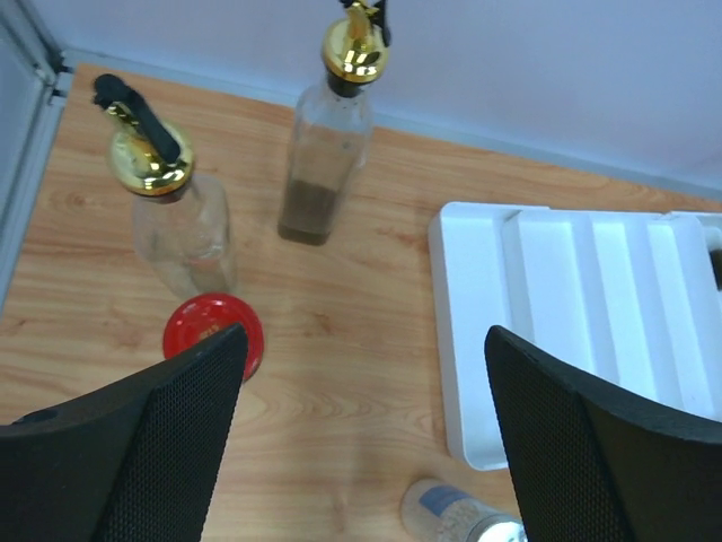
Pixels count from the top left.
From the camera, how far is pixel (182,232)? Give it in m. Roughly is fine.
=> 0.23
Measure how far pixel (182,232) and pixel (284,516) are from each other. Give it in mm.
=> 299
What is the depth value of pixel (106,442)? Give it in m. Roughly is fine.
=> 0.07
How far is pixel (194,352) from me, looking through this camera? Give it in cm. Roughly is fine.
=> 11
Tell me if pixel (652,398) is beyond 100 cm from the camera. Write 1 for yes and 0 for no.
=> 0
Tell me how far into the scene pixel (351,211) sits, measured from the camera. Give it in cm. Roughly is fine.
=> 49
